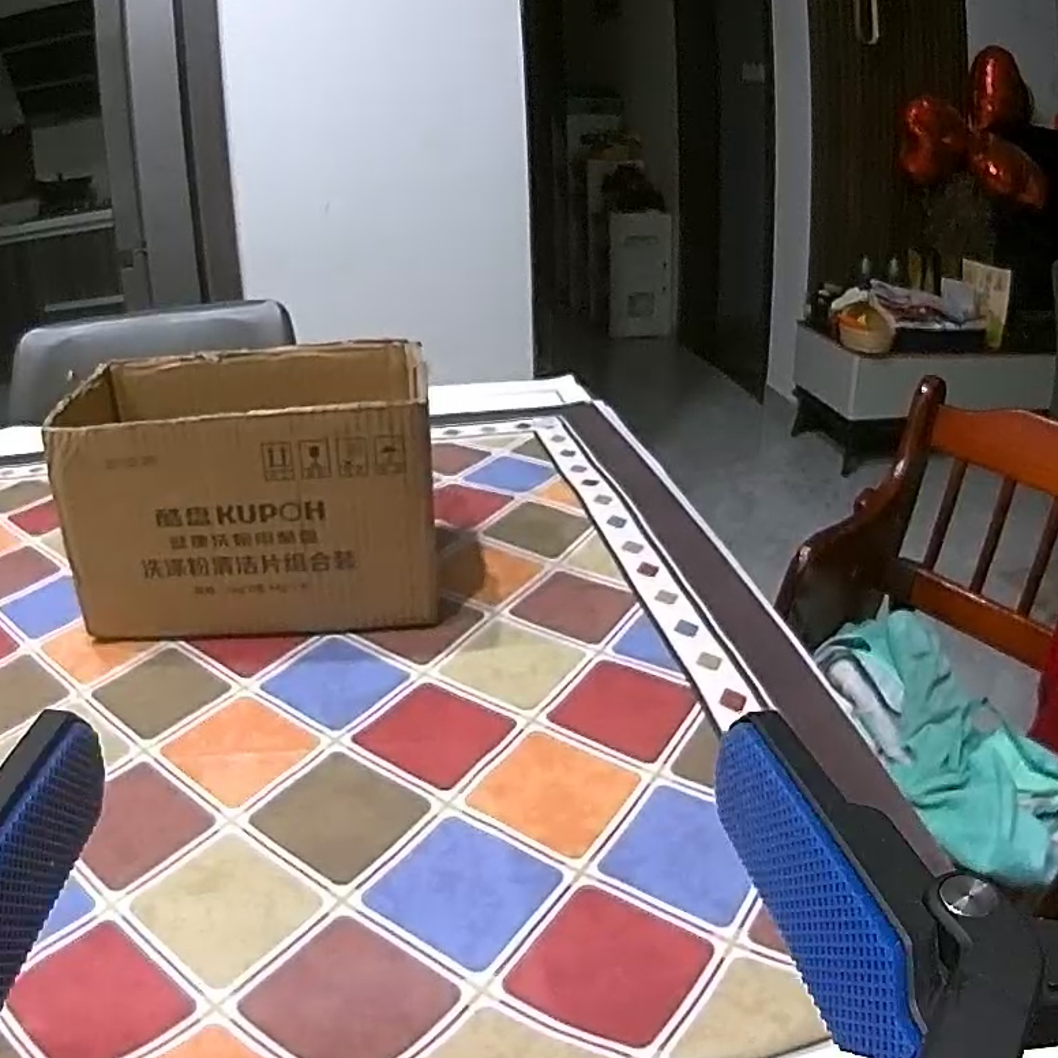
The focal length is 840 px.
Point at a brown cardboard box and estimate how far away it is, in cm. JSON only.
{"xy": [233, 488], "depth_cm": 47.1}
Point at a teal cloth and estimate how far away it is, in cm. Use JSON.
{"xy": [991, 790], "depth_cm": 52.1}
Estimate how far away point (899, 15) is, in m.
2.046
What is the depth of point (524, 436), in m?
0.807
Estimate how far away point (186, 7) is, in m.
1.393
